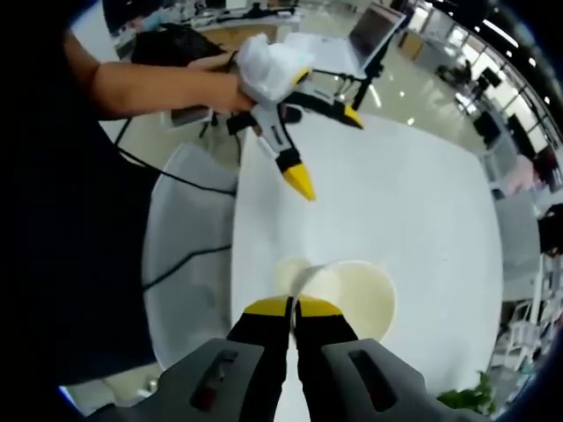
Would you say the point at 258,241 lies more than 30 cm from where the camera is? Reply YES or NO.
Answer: YES.
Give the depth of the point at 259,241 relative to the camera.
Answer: Roughly 38.4 cm.
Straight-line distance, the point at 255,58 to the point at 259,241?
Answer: Around 32.9 cm, point to point.
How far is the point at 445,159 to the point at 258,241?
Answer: roughly 76.7 cm
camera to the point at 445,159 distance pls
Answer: That's 54.1 cm.
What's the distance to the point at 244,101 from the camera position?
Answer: The point at 244,101 sits about 19.3 cm away.
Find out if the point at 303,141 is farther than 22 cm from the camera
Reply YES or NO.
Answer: YES.
